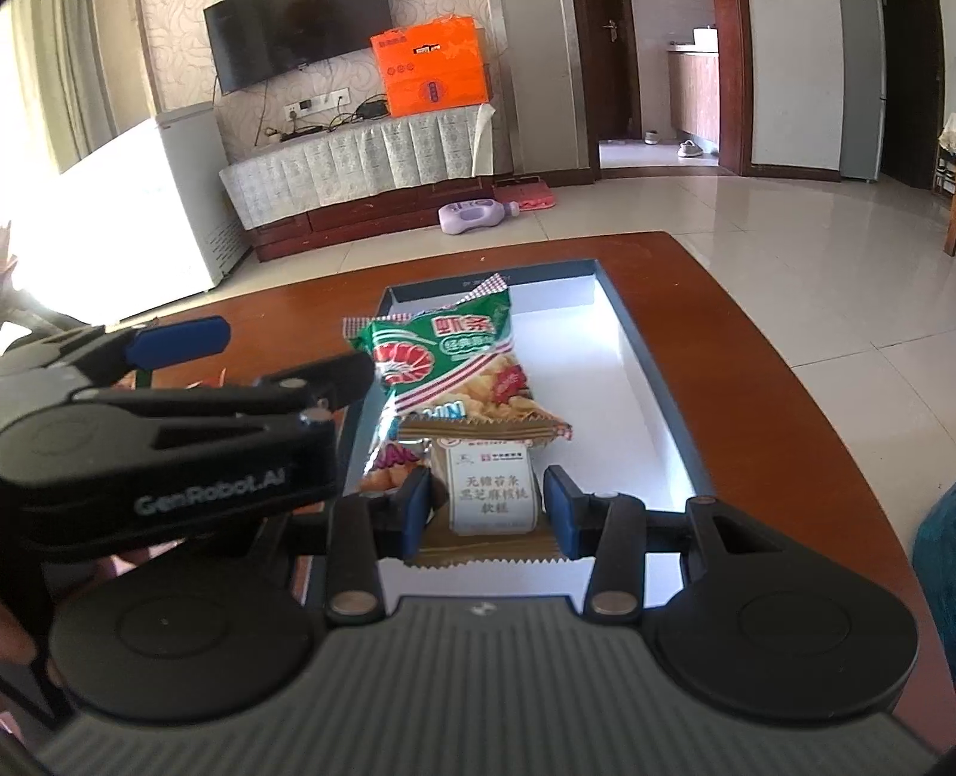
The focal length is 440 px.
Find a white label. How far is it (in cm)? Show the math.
Pixel: (489, 475)
Edges: (449, 489), (533, 481)
Size in pixels = sqrt((533 - 449)**2 + (489 - 481)**2) = 84 px
Real size ~ 2.3 cm
Distance = focal length * real size / size in pixels = 440 * 2.3 / 84 = 12.0 cm
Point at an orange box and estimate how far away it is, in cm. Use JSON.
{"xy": [429, 65], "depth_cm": 138.1}
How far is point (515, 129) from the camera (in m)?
1.896
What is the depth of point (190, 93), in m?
1.570
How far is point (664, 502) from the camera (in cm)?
19.2
